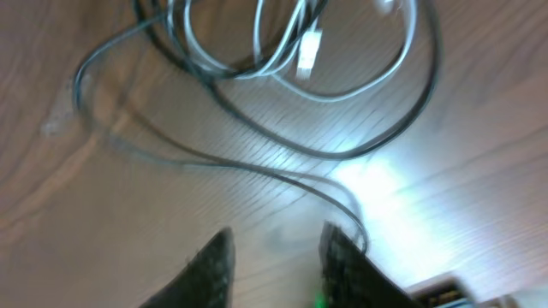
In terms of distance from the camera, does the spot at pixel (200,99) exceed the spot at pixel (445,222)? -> no
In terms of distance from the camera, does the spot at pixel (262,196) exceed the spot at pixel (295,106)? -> yes
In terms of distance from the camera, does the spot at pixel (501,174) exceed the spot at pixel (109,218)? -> no
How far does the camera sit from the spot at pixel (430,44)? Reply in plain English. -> The distance between the camera and the spot at pixel (430,44) comes out to 19.6 centimeters.
